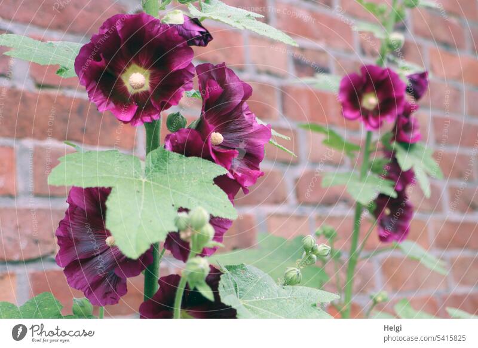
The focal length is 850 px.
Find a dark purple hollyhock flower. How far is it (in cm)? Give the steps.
Position in the image: (230, 124)
Edges: (211, 64), (251, 185)
Apparent size = √((251 − 211)² + (185 − 64)²) = 127 px
Actual size ≈ 11.2 cm
Distance from the camera = focal length × actual size / apparent size = 850 × 11.2 / 127 = 75.0 cm
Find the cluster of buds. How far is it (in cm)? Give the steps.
Position in the image: (305, 260)
Edges: (285, 284), (321, 244)
Apparent size = √((321 − 285)² + (284 − 244)²) = 54 px
Actual size ≈ 5.0 cm
Distance from the camera = focal length × actual size / apparent size = 850 × 5.0 / 54 = 78.7 cm
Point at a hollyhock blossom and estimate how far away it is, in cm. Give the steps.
Position in the image: (135, 67)
Edges: (74, 69), (193, 66)
Apparent size = √((193 − 74)² + (69 − 66)²) = 119 px
Actual size ≈ 10.0 cm
Distance from the camera = focal length × actual size / apparent size = 850 × 10.0 / 119 = 71.4 cm
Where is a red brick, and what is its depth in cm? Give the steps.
Position in the image: (410, 275)
Edges: (382, 269), (445, 283)
Apparent size = √((445 − 382)² + (283 − 269)²) = 65 px
Actual size ≈ 13.0 cm
Distance from the camera = focal length × actual size / apparent size = 850 × 13.0 / 65 = 170.0 cm
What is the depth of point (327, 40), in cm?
160.9
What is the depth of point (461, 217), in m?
1.826
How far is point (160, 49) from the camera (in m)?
0.720
